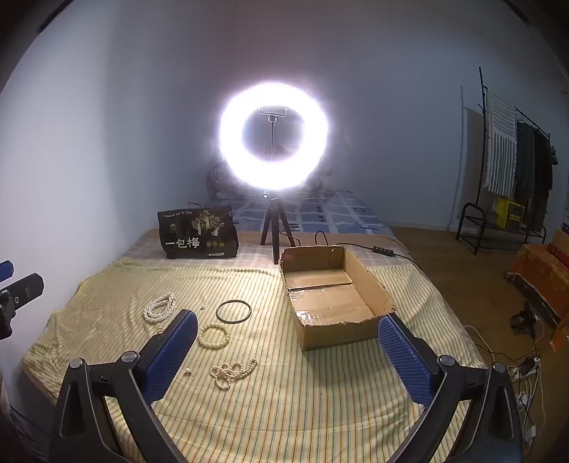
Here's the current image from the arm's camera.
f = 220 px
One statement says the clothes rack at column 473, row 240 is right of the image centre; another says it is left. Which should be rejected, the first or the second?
the second
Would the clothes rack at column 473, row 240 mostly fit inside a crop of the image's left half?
no
